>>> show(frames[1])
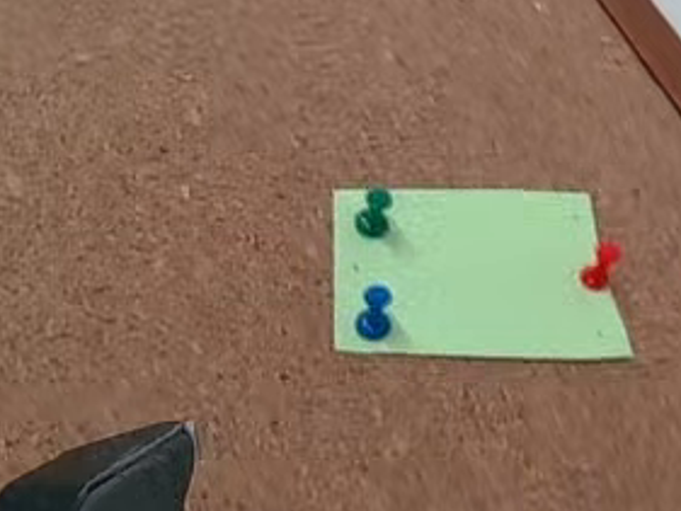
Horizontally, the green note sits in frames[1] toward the right.
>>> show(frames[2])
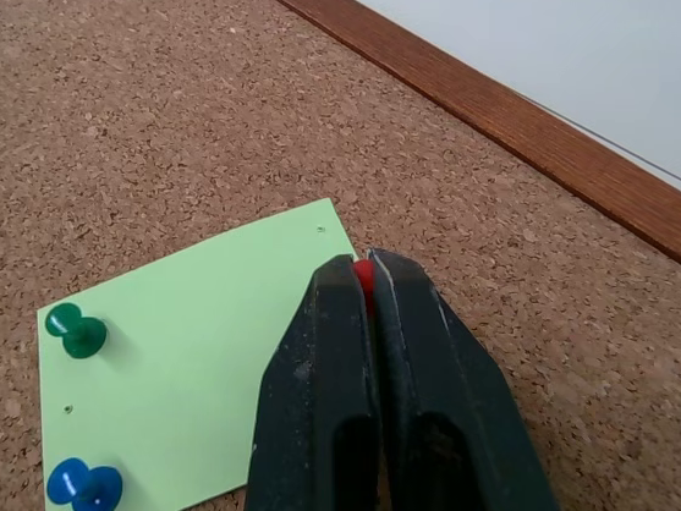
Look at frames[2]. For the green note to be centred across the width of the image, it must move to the right.
